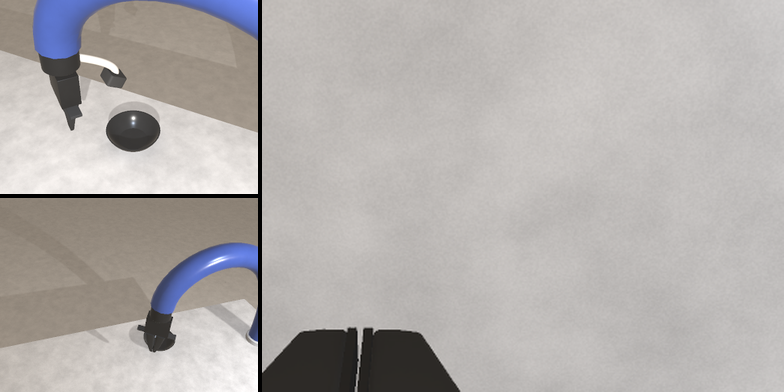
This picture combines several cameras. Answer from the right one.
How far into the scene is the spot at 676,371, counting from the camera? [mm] 269 millimeters.
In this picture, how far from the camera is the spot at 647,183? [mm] 228 millimeters.
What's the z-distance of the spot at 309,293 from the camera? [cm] 24.0 centimeters.
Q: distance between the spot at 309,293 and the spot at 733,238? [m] 0.132 meters.
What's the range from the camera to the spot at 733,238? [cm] 24.1 centimeters.
